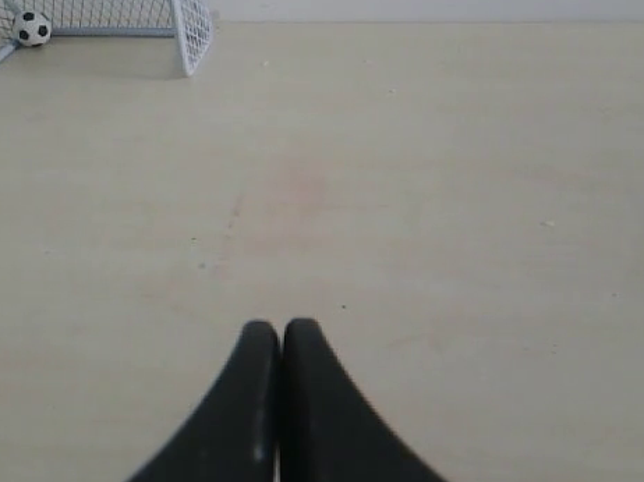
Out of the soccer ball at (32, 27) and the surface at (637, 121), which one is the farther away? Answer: The soccer ball at (32, 27) is the more distant one.
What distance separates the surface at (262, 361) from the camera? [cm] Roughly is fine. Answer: I'd estimate 10 cm.
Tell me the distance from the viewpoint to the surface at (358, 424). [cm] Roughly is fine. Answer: Estimated at 9 cm.
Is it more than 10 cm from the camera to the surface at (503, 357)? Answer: Yes.
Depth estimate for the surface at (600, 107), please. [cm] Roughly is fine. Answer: Depth: 52 cm.
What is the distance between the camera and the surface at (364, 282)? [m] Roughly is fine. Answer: Around 0.38 m.
